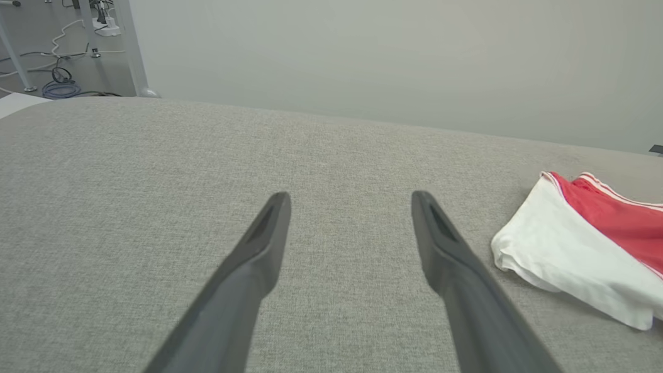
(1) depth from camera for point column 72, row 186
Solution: 239 millimetres
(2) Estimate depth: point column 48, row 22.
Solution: 1498 millimetres
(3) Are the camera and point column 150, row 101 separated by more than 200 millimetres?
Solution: yes
